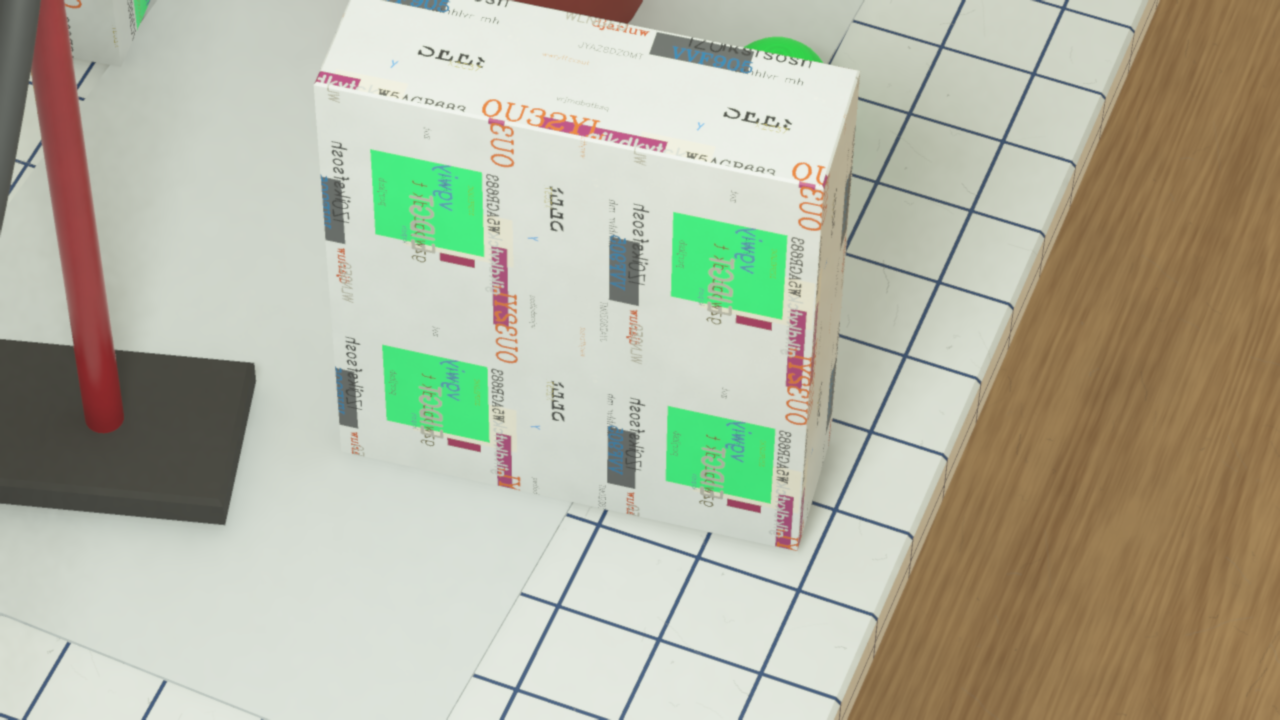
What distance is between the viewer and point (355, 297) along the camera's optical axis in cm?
140.7

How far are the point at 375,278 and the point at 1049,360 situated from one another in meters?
1.078

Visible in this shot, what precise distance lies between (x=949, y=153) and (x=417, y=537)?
274mm

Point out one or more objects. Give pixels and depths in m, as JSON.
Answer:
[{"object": "box", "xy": [586, 258], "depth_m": 1.358}]

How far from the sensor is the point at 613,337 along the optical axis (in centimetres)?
138.7

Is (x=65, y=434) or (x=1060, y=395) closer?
(x=65, y=434)

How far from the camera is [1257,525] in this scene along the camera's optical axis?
2.346 meters

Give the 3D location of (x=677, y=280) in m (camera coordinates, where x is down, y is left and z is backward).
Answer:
(-0.027, -0.013, -1.354)

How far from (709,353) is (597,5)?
0.251 meters

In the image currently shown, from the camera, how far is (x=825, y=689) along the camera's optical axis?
1421 millimetres

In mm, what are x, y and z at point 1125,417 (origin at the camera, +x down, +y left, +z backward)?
(34, -286, -2394)

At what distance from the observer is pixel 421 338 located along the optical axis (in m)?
1.415

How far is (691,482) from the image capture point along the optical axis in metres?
1.439

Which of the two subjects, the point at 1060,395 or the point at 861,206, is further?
the point at 1060,395

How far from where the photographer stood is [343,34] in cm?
133.8

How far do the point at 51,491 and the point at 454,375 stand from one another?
154 mm

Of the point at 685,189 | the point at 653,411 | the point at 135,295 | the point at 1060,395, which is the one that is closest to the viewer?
the point at 685,189

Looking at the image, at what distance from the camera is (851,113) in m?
1.332
